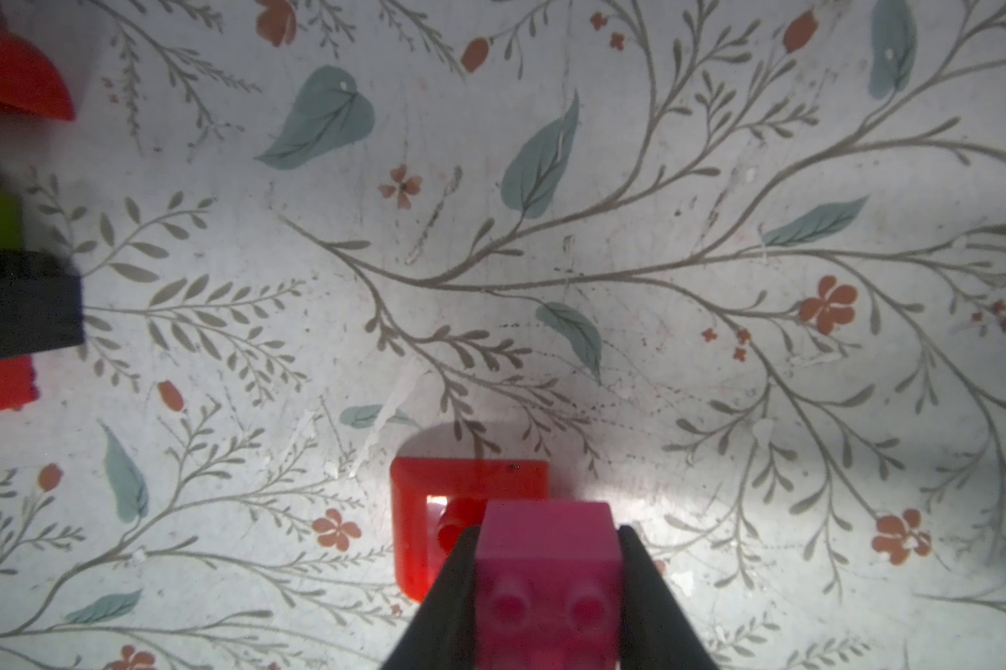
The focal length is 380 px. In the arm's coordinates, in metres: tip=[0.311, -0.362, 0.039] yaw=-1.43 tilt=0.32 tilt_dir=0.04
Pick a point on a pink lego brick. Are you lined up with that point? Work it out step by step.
Pink lego brick: pixel (549, 578)
Spot straight below the gripper: (544, 542)
Offset right in the image ~ 0.001 m
Offset up in the image ~ 0.006 m, after correcting for the viewing angle (in raw pixels, the point is below the landing spot)
Image right, in the arm's axes = (cos(yaw), sin(yaw)) = (cos(-1.43), sin(-1.43)) = (0.140, -0.990)
Image up, in the arm's axes = (-sin(yaw), cos(yaw)) = (0.990, 0.140)
Move = offset right * image right + offset up * image up = 0.001 * (0.140, -0.990) + 0.006 * (0.990, 0.140) = (0.006, 0.000) m
Goal = tip + move = (0.311, -0.362) + (0.006, 0.000) = (0.317, -0.362) m
Length of the move = sqrt(0.006**2 + 0.000**2) = 0.006 m
Lined up (within 0.02 m)? 0.006 < 0.02, so yes
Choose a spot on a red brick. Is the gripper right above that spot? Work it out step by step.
Red brick: pixel (424, 519)
Spot straight below the gripper: (544, 542)
Offset right in the image ~ -0.034 m
Offset up in the image ~ -0.003 m
Image right, in the arm's axes = (cos(yaw), sin(yaw)) = (cos(-1.43), sin(-1.43)) = (0.140, -0.990)
Image up, in the arm's axes = (-sin(yaw), cos(yaw)) = (0.990, 0.140)
Move = offset right * image right + offset up * image up = -0.034 * (0.140, -0.990) + (-0.003) * (0.990, 0.140) = (-0.008, 0.033) m
Goal = tip + move = (0.311, -0.362) + (-0.008, 0.033) = (0.303, -0.329) m
Length of the move = sqrt((-0.008)**2 + 0.033**2) = 0.034 m
Lined up (within 0.02 m)? 0.034 >= 0.02, so no
